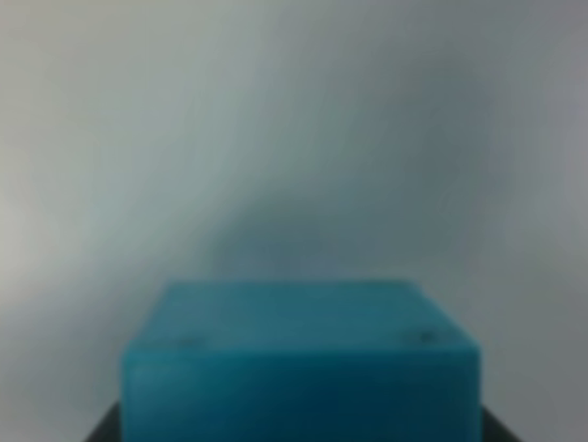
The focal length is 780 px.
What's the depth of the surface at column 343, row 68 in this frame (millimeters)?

I'd estimate 146mm.

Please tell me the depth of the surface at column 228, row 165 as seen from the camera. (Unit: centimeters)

Maybe 14.5cm.

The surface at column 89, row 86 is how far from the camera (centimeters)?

The surface at column 89, row 86 sits about 14.1cm away.

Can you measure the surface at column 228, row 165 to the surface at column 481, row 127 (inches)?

Approximately 1.9in.

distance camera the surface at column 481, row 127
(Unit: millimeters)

Around 152mm.

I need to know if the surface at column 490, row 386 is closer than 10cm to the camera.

No.

